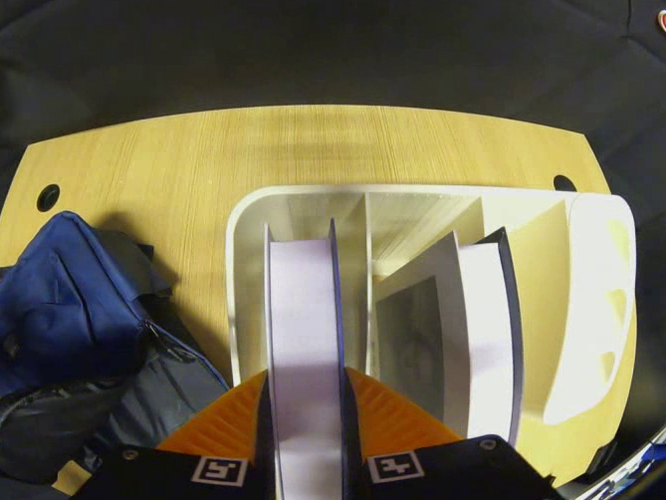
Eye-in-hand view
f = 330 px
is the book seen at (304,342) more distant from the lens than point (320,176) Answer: Nope
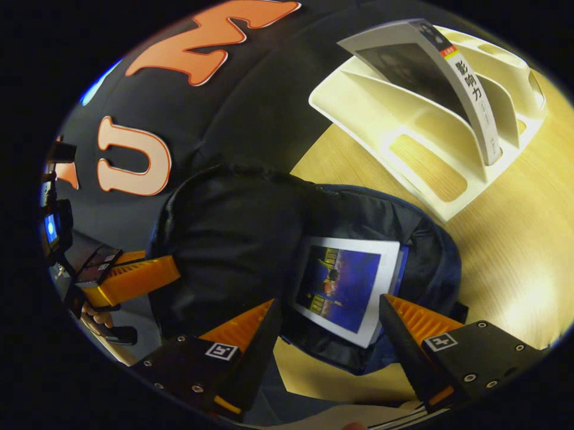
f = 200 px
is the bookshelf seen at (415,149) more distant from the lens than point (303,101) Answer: Nope
